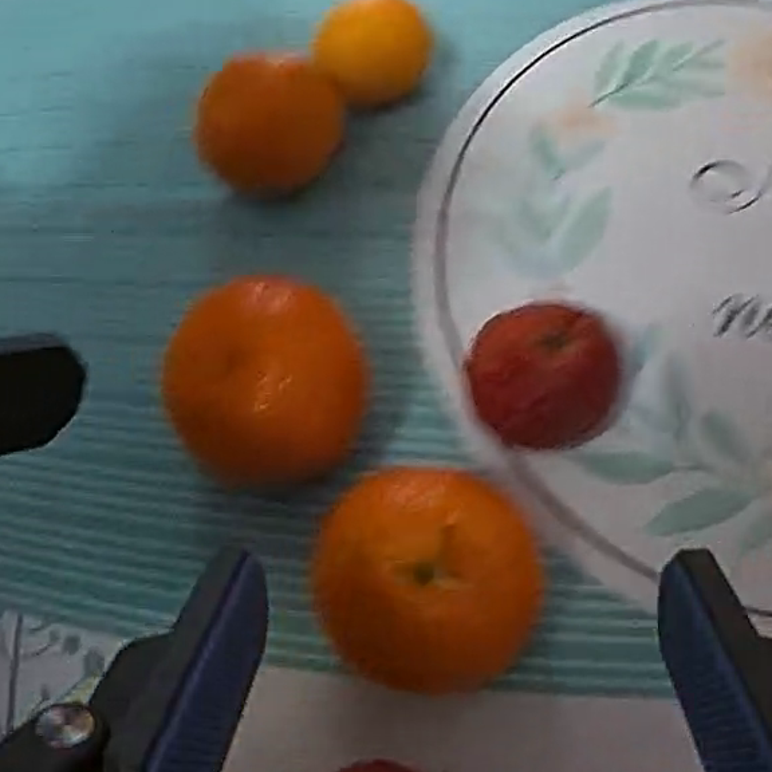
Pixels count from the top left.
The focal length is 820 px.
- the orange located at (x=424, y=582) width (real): 4.5 centimetres
